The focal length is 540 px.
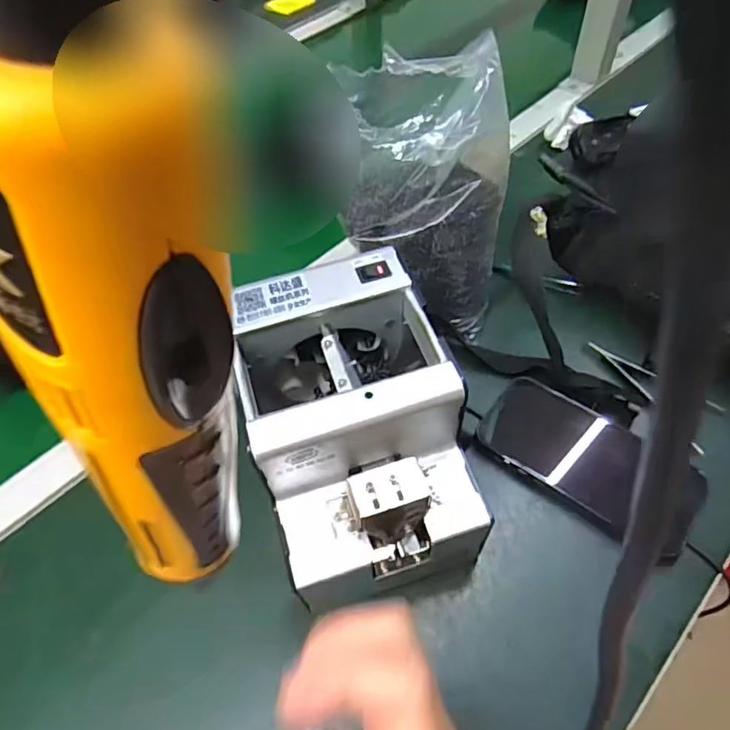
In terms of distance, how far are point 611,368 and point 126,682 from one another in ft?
1.489

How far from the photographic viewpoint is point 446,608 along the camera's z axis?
0.368 m

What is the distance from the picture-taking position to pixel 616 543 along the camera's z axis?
1.281 feet

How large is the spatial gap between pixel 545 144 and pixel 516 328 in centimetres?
27.3

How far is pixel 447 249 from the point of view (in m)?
0.454

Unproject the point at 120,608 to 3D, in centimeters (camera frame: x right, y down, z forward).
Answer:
(-17.9, 17.9, 40.0)

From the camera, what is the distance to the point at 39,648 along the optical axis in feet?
1.222

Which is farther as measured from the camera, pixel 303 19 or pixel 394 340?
pixel 303 19

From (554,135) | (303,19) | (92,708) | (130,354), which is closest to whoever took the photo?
(130,354)

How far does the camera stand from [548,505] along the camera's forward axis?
41.3 centimetres

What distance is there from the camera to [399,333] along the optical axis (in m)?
0.385

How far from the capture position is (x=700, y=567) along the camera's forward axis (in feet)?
1.242

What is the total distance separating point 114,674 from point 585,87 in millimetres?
855

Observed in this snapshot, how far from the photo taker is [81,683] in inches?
14.82

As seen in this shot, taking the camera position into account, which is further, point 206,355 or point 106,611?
point 106,611

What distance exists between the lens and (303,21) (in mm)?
923

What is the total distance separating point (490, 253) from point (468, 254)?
35 millimetres

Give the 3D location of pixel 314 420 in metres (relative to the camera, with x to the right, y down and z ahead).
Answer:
(-0.027, 0.030, 0.295)

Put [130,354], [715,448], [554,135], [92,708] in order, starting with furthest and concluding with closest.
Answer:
[554,135] > [715,448] > [92,708] > [130,354]

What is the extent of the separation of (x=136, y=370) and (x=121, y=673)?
406 mm

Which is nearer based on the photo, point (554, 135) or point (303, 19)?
point (554, 135)

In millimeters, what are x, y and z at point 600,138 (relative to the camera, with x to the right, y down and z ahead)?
(267, -257, 618)

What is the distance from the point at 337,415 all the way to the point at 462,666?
0.192m
